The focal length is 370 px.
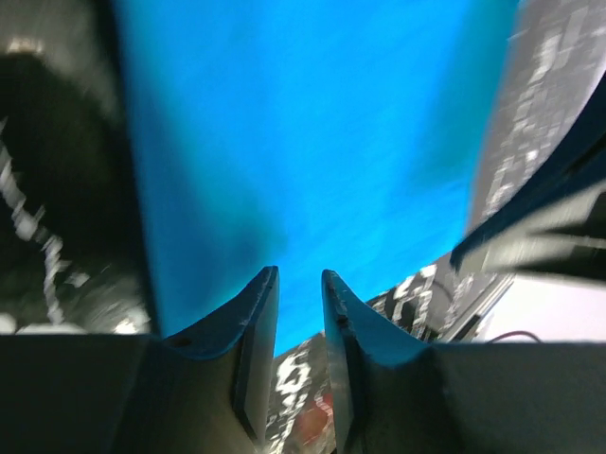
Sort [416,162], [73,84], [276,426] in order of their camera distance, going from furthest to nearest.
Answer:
[276,426] > [416,162] > [73,84]

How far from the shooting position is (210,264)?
0.462 feet

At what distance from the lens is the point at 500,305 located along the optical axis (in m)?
0.749

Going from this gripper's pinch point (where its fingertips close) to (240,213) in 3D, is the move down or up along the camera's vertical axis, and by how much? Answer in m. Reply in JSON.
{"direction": "up", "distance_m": 0.026}

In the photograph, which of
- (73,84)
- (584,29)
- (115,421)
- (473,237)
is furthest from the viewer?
(584,29)

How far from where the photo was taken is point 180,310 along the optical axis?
0.141 metres

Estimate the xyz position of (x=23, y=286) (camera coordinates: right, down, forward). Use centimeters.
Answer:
(-7.6, 1.5, 9.9)

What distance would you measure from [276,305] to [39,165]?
0.088 metres

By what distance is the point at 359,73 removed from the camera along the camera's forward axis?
150 mm

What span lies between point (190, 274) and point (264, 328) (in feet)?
0.149

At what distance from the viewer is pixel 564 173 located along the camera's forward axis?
0.173 metres

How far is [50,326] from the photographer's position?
0.110m

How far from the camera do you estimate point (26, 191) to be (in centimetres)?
9.1

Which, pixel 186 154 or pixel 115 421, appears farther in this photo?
pixel 186 154

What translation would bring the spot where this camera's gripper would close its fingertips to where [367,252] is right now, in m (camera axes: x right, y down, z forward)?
(0.039, -0.007, 0.066)

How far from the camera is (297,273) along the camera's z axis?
0.179 m

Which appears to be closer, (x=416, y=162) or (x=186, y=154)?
(x=186, y=154)

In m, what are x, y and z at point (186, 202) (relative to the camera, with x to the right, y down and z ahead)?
(-0.039, -0.009, 0.122)

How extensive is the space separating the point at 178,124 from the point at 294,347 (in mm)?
154

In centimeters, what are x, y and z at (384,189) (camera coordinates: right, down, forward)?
(4.3, -2.2, 19.9)

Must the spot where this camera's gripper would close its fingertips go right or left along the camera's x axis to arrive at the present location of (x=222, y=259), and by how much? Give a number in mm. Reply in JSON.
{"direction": "left", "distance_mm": 30}

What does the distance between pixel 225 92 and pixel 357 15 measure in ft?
0.201

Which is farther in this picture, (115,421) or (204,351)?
(204,351)

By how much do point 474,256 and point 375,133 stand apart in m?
0.078

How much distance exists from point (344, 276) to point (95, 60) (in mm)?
157

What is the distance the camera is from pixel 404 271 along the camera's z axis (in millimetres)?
266

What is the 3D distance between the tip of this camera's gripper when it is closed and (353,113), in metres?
0.073
